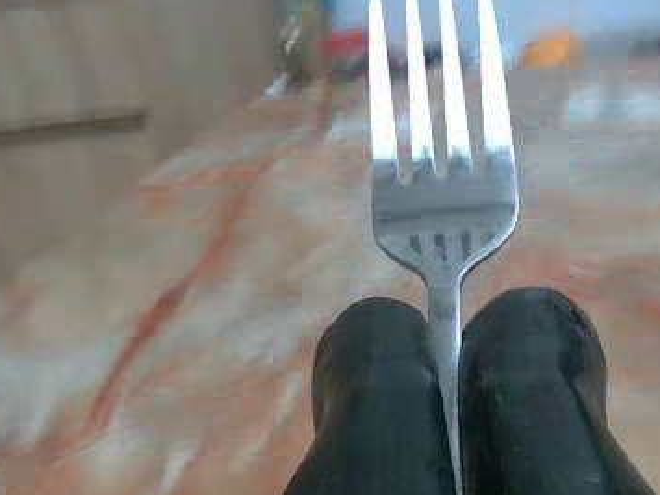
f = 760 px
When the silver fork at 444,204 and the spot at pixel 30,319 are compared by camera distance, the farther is the spot at pixel 30,319.
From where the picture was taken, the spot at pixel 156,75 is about 0.999 m away.
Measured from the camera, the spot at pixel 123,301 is 0.456 m away.
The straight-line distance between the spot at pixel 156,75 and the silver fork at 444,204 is 0.932 m.
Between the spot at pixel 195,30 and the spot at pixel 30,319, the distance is 0.730 m.
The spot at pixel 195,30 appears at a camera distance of 1.100 m.
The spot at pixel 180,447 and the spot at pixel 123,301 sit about 0.167 m from each other.
